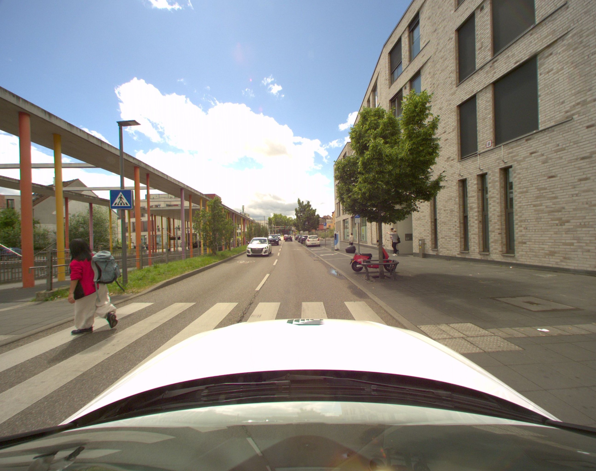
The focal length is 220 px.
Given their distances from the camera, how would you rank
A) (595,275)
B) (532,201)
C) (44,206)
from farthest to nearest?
1. (44,206)
2. (532,201)
3. (595,275)

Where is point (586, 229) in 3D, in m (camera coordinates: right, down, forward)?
(8.00, -0.13, 6.28)

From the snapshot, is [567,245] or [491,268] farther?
[491,268]

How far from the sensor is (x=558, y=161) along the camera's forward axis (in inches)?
267

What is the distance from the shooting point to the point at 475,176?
9431mm

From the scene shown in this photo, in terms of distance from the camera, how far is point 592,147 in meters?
6.09

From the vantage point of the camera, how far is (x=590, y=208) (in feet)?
20.3

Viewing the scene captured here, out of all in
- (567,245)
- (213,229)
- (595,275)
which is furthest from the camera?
(213,229)

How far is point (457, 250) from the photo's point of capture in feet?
34.1

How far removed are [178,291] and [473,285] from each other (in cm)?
825

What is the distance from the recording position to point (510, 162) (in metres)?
8.13

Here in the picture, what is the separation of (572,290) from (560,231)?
9.51 ft

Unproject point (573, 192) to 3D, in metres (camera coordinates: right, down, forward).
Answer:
(7.95, -1.22, 6.53)

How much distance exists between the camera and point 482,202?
9.40 meters

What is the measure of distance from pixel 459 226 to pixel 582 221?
3.98 meters

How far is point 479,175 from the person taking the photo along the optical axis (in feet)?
30.8

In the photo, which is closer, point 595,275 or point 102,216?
point 595,275

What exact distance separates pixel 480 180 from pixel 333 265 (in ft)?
23.9

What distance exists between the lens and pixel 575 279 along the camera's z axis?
5.89 meters

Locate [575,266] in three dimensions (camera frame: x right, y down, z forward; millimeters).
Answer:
(7981, 918, 6504)

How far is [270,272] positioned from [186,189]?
49.2 feet

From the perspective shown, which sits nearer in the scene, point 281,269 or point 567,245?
point 567,245

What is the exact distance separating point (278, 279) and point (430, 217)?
910 cm
